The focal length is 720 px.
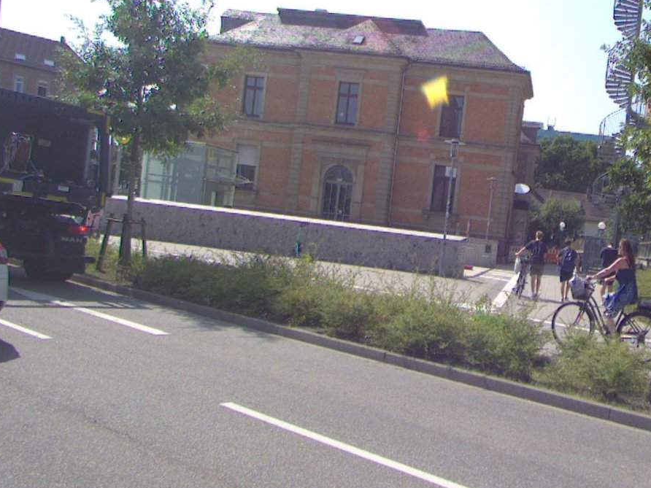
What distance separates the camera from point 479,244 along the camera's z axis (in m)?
34.2

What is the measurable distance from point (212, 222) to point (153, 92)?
12.4 meters

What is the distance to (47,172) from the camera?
45.7 ft

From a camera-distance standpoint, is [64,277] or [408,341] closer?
[408,341]

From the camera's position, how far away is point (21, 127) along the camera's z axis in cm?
1346

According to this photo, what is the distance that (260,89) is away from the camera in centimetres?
4578

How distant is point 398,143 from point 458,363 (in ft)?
114

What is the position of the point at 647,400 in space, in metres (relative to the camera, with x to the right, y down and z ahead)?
(3.37, 1.60, 7.08)

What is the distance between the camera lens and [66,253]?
13.9 meters

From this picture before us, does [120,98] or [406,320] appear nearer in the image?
[406,320]

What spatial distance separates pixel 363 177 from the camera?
42624 millimetres

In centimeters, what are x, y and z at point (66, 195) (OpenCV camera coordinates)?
(-415, -76, 1307)

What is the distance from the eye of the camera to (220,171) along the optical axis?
37.5 metres

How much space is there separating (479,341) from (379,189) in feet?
112

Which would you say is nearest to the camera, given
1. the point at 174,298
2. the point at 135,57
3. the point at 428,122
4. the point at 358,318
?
the point at 358,318

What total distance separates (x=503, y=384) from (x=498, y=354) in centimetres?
56

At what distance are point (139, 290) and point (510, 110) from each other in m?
31.8

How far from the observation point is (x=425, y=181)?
4228 cm

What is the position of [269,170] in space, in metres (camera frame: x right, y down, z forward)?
(-3.15, -4.26, 45.26)

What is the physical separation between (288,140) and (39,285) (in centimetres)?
3221

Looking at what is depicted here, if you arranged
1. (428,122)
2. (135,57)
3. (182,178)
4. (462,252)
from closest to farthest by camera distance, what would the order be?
1. (135,57)
2. (462,252)
3. (182,178)
4. (428,122)

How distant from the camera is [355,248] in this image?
80.7 ft

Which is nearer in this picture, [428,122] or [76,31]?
[76,31]
